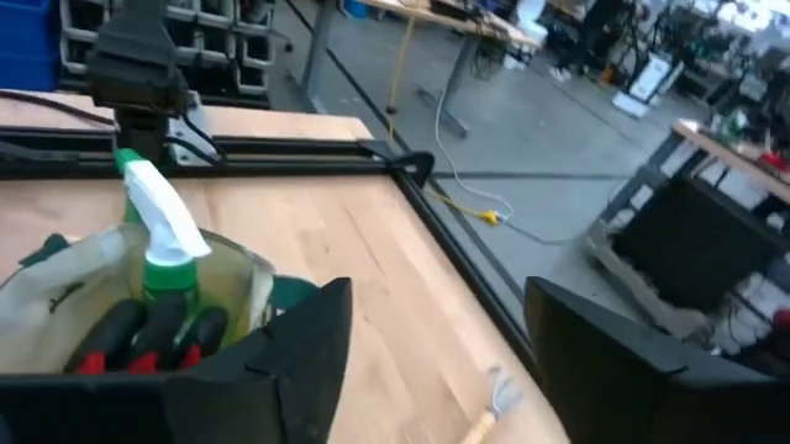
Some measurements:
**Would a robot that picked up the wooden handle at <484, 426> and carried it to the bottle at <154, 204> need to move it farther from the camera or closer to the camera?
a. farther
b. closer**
b

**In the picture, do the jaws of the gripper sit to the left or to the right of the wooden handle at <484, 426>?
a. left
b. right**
a

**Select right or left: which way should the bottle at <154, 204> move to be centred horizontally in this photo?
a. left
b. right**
b

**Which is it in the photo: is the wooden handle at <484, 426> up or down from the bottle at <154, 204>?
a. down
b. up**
a

